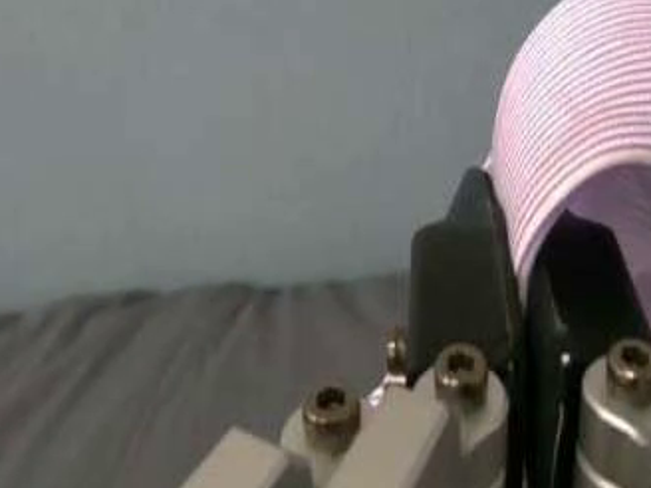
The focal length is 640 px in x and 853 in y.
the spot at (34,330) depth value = 71 cm
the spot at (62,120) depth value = 60 cm
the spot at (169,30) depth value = 52 cm
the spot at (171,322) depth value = 62 cm
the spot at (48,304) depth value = 74 cm
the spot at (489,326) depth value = 10 cm
